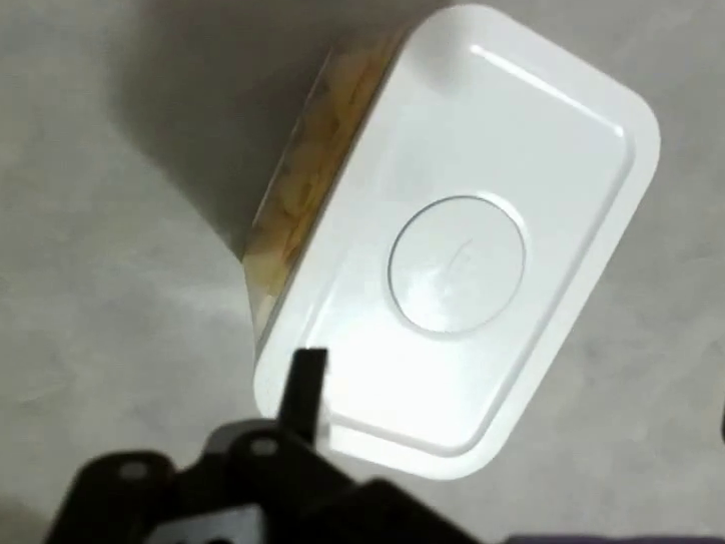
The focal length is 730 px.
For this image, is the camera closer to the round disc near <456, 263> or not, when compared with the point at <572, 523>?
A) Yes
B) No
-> A) Yes
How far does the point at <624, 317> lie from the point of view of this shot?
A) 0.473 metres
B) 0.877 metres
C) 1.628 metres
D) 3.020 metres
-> A) 0.473 metres
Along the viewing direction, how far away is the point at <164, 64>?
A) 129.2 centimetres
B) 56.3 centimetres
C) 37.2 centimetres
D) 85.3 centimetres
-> C) 37.2 centimetres
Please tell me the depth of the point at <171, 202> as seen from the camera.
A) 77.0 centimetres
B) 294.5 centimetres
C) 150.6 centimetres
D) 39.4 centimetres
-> D) 39.4 centimetres
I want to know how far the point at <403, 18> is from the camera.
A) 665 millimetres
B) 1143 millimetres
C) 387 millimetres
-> C) 387 millimetres
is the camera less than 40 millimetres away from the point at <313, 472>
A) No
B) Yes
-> A) No
